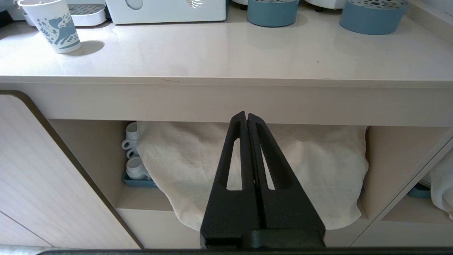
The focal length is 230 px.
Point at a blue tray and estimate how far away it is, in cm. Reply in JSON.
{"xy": [137, 183], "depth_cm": 78.2}
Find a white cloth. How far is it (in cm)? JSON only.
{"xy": [179, 145], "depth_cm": 70.7}
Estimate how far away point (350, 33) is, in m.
0.498
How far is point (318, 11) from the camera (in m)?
0.609
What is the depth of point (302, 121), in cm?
43.4
